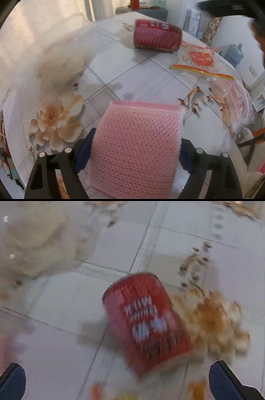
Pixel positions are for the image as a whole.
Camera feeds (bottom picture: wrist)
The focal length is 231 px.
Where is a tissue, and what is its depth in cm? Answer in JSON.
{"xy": [37, 240], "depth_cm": 29.3}
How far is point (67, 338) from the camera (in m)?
0.228
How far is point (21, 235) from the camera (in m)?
0.301
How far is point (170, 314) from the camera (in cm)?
17.3
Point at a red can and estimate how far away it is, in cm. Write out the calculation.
Location: (147, 324)
Opposite edges: (116, 339), (173, 307)
Apparent size = √((173 - 116)² + (339 - 307)²) = 65 px
Actual size ≈ 5.2 cm
Depth = focal length · actual size / apparent size = 231 · 5.2 / 65 = 18.5 cm
